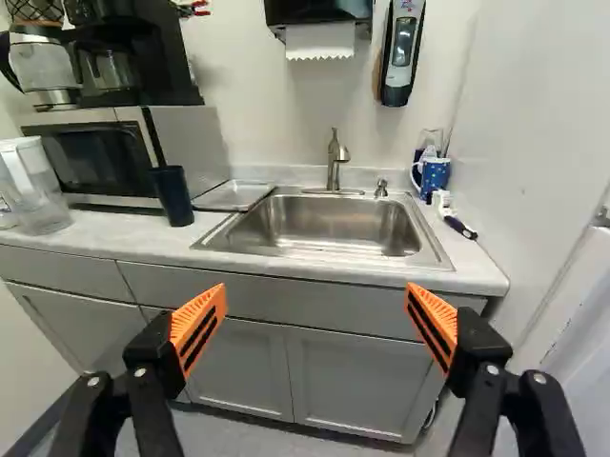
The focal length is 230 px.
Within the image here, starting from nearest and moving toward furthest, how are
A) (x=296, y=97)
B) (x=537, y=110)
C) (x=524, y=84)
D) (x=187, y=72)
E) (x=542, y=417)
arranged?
(x=542, y=417) < (x=537, y=110) < (x=524, y=84) < (x=187, y=72) < (x=296, y=97)

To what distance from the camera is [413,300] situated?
0.166 meters

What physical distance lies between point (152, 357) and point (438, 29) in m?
1.056

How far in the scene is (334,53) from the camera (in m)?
0.644

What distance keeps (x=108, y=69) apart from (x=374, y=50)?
856mm

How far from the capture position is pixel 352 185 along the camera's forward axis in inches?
38.74

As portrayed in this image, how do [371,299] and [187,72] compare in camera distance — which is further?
[187,72]

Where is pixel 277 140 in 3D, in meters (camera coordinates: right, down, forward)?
(-0.156, -0.426, 0.974)

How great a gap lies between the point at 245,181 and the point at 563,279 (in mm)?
1048

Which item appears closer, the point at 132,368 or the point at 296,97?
the point at 132,368

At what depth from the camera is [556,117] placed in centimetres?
35.4

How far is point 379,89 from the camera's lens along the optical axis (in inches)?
30.40

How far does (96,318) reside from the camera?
76.5 cm

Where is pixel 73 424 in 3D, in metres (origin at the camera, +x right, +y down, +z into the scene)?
(-0.091, 0.070, 0.080)

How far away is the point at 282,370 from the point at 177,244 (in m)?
0.507

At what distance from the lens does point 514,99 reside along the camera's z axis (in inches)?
18.32

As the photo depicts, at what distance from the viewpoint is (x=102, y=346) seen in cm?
84.2

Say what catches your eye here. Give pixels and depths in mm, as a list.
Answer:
- wall (243, 95): 909 mm
- sink (335, 229): 936 mm
